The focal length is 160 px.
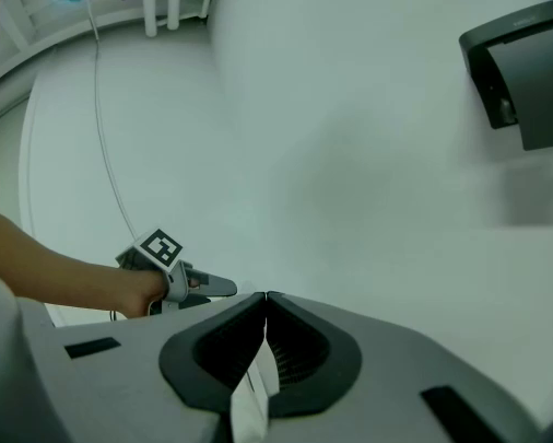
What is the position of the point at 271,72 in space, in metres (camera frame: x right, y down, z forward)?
(-0.013, -0.563, 0.485)

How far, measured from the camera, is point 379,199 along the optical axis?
338mm

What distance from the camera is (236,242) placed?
1.017 m

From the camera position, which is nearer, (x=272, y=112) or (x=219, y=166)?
(x=272, y=112)

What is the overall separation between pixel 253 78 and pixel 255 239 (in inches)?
35.84

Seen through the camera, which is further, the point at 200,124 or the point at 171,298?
the point at 200,124

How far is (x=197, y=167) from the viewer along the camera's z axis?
2.966 ft

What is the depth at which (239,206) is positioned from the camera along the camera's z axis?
3.367ft

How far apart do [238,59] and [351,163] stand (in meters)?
0.869

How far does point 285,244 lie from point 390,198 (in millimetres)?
541

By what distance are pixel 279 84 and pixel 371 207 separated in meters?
0.519

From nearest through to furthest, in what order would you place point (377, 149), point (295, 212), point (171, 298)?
point (171, 298)
point (377, 149)
point (295, 212)

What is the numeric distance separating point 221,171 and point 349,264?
0.874 meters

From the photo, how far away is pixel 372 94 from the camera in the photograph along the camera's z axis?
10.12 inches

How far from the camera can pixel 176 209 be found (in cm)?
85.3

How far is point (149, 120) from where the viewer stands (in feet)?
2.463

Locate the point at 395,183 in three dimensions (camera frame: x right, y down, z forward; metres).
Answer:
(0.246, -0.074, 0.295)

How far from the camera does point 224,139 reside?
3.205 ft

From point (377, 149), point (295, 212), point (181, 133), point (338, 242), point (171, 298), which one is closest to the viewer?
point (171, 298)

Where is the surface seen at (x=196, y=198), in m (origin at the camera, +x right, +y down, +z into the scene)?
(-0.475, -0.131, 0.904)

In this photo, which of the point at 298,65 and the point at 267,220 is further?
the point at 267,220

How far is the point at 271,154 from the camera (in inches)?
26.62

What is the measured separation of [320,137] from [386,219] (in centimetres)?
27.9
